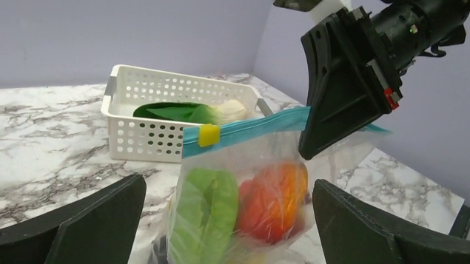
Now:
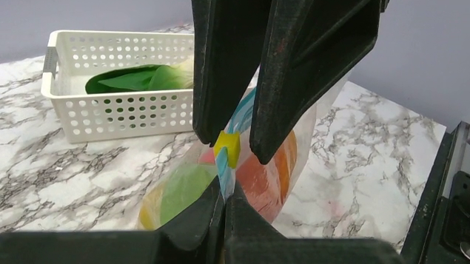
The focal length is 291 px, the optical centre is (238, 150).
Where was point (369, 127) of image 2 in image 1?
[386, 188]
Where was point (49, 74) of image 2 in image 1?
[109, 97]
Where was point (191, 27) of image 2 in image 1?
[228, 78]
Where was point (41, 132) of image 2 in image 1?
[88, 145]
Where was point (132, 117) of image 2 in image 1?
[170, 144]
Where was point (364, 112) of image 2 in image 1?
[382, 173]
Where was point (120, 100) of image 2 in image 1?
[163, 127]
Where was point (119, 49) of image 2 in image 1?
[166, 86]
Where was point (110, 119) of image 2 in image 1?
[151, 142]
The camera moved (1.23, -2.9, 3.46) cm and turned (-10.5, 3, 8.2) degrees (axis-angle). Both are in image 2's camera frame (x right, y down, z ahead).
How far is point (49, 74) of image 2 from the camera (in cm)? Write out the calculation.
Match in image 1: (109, 97)
Lens distortion: small
With the camera's turn undone = (109, 97) rotated by (10.5, -3, -8.2) degrees = (73, 59)
Disparity in x = 73 − 49 = 24 px
Pixels from centre = 73 − 238 = -165 px
Depth = (focal length × move right − pixels from centre × move ahead) ÷ disparity = (291 × 1.23 − (-165) × 3.46) ÷ 24 = (357.93 − (-570.9)) ÷ 24 = 928.83 ÷ 24 = 38.7 cm
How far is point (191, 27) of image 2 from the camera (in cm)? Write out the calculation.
Match in image 1: (228, 78)
Lens distortion: small
With the camera's turn undone = (228, 78) rotated by (10.5, -3, -8.2) degrees = (197, 21)
Disparity in x = 197 − 191 = 6 px, too small to triangulate
Depth by eye ≈ 82.5 cm
